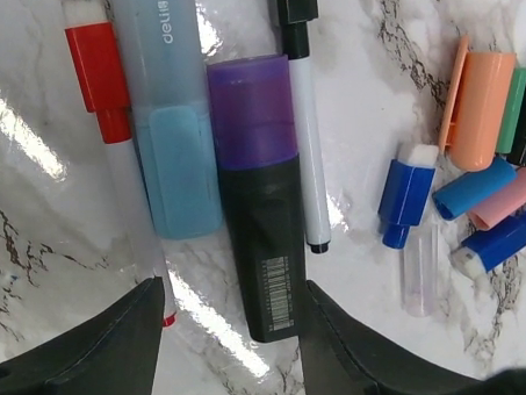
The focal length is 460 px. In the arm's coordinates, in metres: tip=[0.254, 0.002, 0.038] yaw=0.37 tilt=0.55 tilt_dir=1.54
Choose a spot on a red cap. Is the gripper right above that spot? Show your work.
Red cap: at (92, 43)
Spot straight below the gripper: (215, 258)
Gap right in the picture: about -0.035 m
Gap up in the picture: about 0.076 m
Picture right, in the arm's axes = (cos(yaw), sin(yaw)) = (cos(0.37), sin(0.37)) = (0.932, 0.362)
Picture up, in the arm's axes = (-sin(yaw), cos(yaw)) = (-0.362, 0.932)
Move = gap right * picture right + gap up * picture up = -0.035 * (0.932, 0.362) + 0.076 * (-0.362, 0.932) = (-0.060, 0.058) m
Target = tip + move = (0.254, 0.002) + (-0.060, 0.058) = (0.194, 0.060) m
Length of the move = sqrt((-0.060)^2 + 0.058^2) = 0.083 m
Lined up (within 0.02 m)? 0.083 >= 0.02, so no
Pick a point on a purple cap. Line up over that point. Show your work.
Purple cap: at (250, 88)
Spot straight below the gripper: (215, 258)
Gap right in the picture: about 0.009 m
Gap up in the picture: about 0.063 m
Picture right, in the arm's axes = (cos(yaw), sin(yaw)) = (cos(0.37), sin(0.37)) = (0.932, 0.362)
Picture up, in the arm's axes = (-sin(yaw), cos(yaw)) = (-0.362, 0.932)
Move = gap right * picture right + gap up * picture up = 0.009 * (0.932, 0.362) + 0.063 * (-0.362, 0.932) = (-0.014, 0.062) m
Target = tip + move = (0.254, 0.002) + (-0.014, 0.062) = (0.240, 0.064) m
Length of the move = sqrt((-0.014)^2 + 0.062^2) = 0.064 m
Lined up before moving (within 0.02 m)? 0.064 >= 0.02, so no
